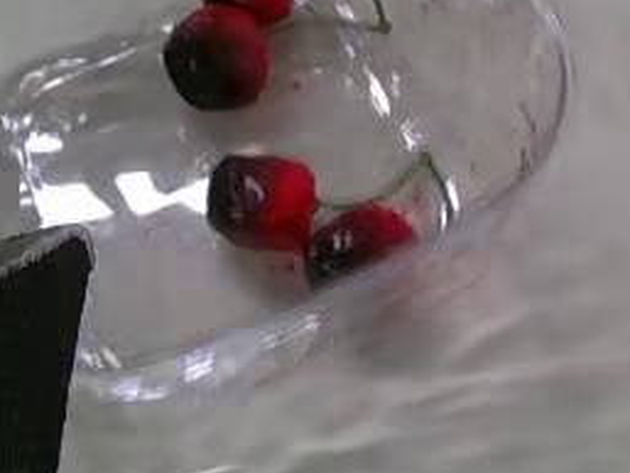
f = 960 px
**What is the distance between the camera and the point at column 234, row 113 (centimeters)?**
29.5 centimeters.

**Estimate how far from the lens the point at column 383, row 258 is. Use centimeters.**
25.0 centimeters.

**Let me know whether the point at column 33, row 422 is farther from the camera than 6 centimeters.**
Yes.

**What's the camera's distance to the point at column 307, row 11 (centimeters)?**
30.8 centimeters.

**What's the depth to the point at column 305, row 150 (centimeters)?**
28.9 centimeters.

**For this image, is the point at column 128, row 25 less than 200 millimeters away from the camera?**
No.

